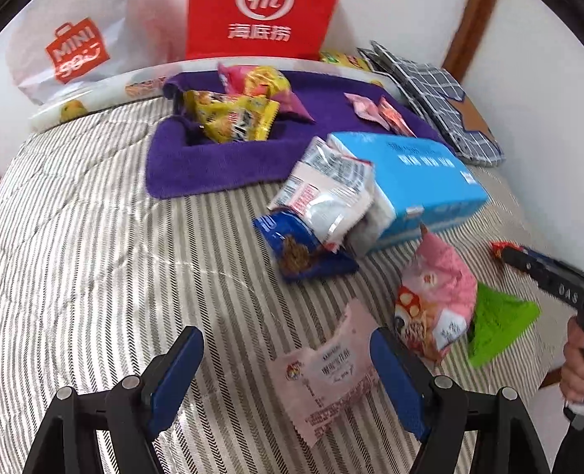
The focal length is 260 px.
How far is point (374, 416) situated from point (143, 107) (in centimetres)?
41.5

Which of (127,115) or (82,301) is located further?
(127,115)

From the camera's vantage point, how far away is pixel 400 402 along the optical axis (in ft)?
0.226

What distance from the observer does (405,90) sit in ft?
1.288

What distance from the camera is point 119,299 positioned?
0.438 ft

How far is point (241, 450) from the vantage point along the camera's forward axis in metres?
0.098

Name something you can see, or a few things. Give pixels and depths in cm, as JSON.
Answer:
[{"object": "green packet", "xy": [500, 323], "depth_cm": 13.5}, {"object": "pink bag", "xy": [437, 302], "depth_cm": 12.6}, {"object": "pale pink wrapper", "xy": [329, 373], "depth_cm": 11.6}]

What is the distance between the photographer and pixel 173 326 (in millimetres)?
132

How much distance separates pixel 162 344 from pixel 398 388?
12.4 centimetres

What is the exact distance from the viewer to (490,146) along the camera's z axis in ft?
1.337

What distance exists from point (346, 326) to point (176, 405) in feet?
0.318

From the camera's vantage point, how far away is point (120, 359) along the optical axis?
0.363ft

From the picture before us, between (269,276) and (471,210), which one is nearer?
(269,276)

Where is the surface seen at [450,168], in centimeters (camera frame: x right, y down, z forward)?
(14.6, -6.7, 19.8)

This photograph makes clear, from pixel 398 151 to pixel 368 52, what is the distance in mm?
443

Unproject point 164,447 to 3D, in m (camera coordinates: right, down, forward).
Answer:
(-0.068, 0.109, 0.088)

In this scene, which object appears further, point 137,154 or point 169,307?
point 137,154

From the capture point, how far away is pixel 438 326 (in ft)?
0.365
